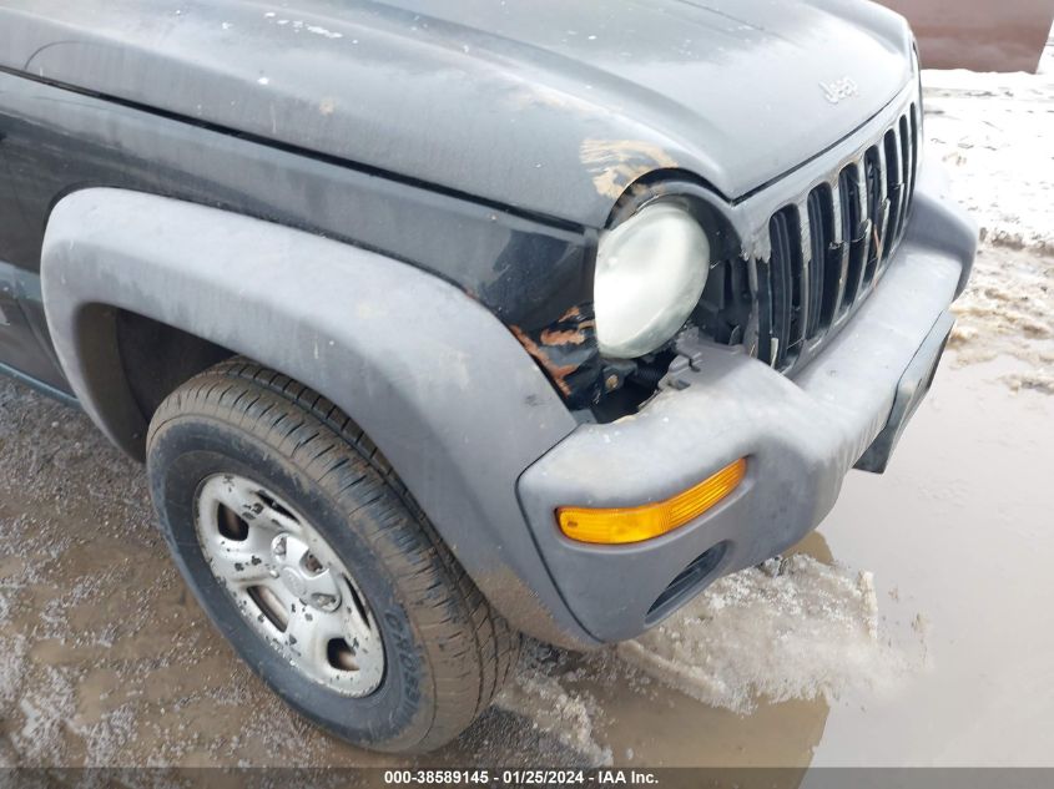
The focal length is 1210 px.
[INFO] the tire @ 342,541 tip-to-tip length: 0.7 m
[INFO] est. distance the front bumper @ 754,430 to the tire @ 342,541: 0.6 m
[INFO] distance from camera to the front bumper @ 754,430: 1.7 m
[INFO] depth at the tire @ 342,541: 1.8 m
